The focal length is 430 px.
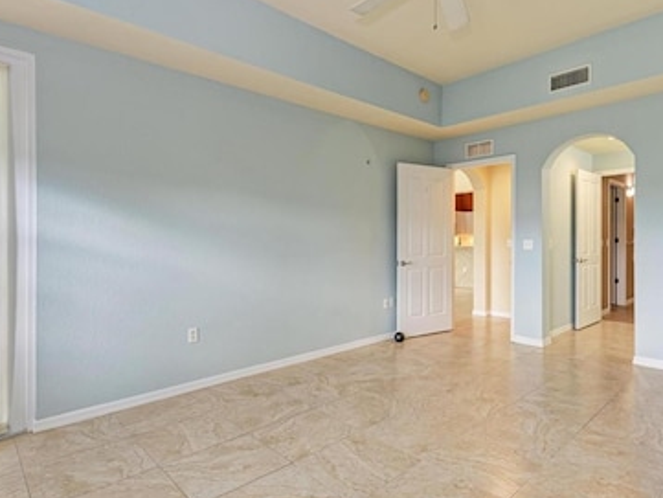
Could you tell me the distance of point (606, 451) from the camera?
2.37m

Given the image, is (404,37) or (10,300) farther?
(404,37)

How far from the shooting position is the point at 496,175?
676cm

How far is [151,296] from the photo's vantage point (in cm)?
357

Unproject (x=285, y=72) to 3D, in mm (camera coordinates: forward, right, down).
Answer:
(3616, -343, -1458)

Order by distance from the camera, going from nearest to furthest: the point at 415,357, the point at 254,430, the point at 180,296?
the point at 254,430 → the point at 180,296 → the point at 415,357

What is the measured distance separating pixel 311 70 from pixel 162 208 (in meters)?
1.68

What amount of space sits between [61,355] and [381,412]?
221cm

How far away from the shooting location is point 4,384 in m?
3.03

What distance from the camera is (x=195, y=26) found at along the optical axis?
3.13 meters

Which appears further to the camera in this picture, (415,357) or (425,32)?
(415,357)

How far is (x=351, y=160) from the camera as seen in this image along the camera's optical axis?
4842 mm

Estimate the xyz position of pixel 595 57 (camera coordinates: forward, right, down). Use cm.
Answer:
(359, 240, -172)

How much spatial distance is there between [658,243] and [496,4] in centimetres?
262

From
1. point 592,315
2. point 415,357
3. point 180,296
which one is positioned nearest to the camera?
point 180,296

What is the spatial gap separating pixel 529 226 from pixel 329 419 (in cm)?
317

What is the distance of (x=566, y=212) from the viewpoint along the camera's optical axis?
17.5 feet

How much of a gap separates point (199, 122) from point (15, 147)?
124 cm

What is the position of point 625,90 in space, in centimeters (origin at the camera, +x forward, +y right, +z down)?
(358, 267, -143)

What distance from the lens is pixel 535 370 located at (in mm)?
3876

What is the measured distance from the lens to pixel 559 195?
5.11 meters

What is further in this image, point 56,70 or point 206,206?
point 206,206

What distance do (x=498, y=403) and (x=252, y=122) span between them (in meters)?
3.16
